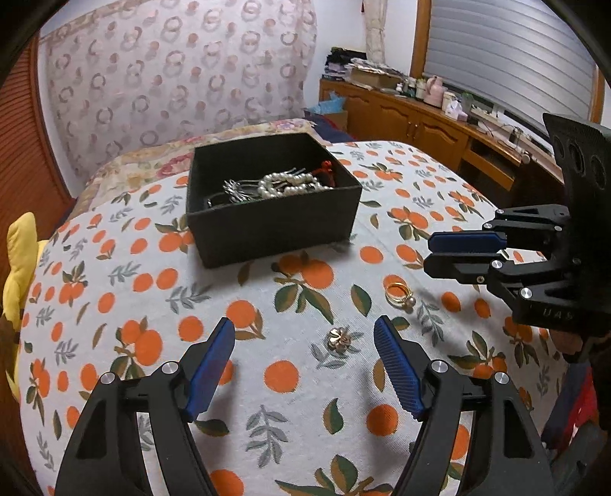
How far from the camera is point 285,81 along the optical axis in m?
1.637

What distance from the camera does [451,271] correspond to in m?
0.128

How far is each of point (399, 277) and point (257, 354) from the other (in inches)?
5.01

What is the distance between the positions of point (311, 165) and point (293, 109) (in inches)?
82.10

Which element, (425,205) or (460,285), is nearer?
(460,285)

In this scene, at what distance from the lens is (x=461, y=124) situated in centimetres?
96.1

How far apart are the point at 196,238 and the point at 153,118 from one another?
1.996 meters

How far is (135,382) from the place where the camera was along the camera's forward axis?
6.2 cm

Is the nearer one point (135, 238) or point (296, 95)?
point (135, 238)

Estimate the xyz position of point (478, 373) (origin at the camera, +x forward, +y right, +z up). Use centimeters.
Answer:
(12.7, 13.2, -8.7)

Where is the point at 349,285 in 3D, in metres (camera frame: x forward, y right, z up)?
(0.178, 0.034, -0.020)

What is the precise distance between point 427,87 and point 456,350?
5.991 feet

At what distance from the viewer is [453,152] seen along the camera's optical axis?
3.488 ft

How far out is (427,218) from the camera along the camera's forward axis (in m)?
0.245

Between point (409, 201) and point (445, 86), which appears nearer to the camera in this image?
point (409, 201)

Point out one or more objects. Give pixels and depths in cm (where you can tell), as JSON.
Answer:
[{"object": "gold ring", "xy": [397, 293]}, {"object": "gold flower earring", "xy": [340, 337], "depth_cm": 14.4}]

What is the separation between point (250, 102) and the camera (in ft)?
5.474

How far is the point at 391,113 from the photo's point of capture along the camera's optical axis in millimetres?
1326
